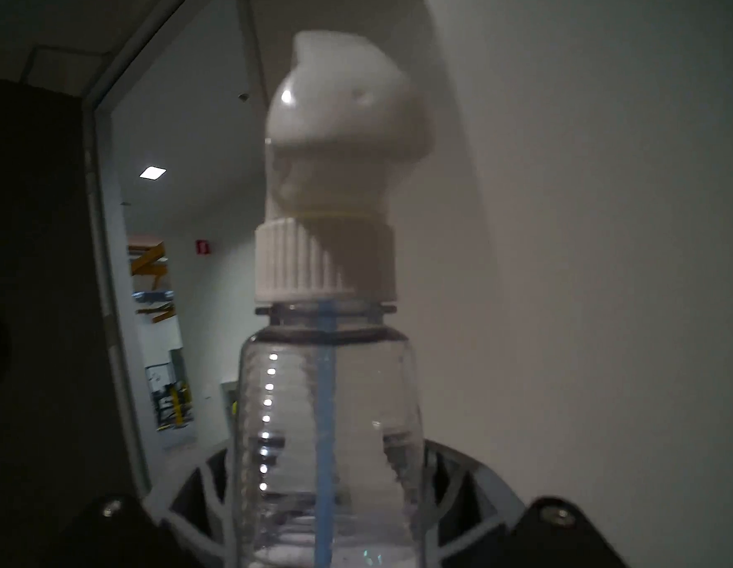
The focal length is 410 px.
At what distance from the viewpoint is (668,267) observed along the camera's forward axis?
252 mm

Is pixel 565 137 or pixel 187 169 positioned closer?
pixel 565 137

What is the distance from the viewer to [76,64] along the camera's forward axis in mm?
1218

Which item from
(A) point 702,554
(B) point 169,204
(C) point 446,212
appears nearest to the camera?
(A) point 702,554

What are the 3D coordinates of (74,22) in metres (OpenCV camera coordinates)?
(-0.994, -0.936, 1.193)

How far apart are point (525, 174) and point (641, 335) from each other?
138 millimetres

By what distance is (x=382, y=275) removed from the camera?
0.298 ft

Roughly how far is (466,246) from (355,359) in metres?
0.527

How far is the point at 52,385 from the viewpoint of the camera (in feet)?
3.451

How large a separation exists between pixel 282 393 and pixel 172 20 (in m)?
1.465

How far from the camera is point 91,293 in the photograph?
1.245 meters

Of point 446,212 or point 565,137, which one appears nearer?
point 565,137

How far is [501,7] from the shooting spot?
12.16 inches

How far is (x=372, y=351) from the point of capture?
0.087 m

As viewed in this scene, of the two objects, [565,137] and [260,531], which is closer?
[260,531]

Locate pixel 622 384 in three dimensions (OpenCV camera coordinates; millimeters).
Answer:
(177, 67, 265)

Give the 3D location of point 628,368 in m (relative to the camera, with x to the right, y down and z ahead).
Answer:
(0.179, 0.055, 0.264)

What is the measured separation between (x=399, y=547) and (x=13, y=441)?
4.400 feet

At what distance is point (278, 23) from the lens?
2.630 feet

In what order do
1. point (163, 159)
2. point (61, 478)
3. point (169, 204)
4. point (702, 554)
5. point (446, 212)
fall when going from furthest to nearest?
point (169, 204)
point (163, 159)
point (61, 478)
point (446, 212)
point (702, 554)

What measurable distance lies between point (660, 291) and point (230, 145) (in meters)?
2.749

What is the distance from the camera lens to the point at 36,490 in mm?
919

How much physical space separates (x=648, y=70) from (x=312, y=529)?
33.4 cm
